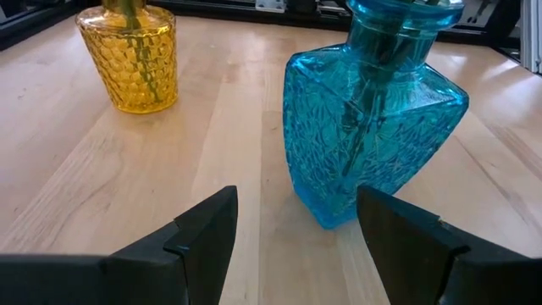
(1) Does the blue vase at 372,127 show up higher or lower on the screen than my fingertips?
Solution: The blue vase at 372,127 is higher in the camera image.
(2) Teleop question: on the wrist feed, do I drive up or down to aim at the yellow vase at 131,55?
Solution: Needs to go up.
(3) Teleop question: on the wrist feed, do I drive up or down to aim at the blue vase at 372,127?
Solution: Needs to go up.
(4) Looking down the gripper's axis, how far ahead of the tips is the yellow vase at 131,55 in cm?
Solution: Something like 13.4cm.
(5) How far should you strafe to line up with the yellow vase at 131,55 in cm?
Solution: About 12.3cm to the left, I think.
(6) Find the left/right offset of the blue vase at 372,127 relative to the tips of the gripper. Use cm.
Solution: My estimate is 2.7cm to the right.
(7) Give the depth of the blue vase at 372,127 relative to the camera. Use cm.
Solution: Depth: 10.2cm.
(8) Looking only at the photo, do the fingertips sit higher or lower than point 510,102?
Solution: The fingertips are lower in the photo.
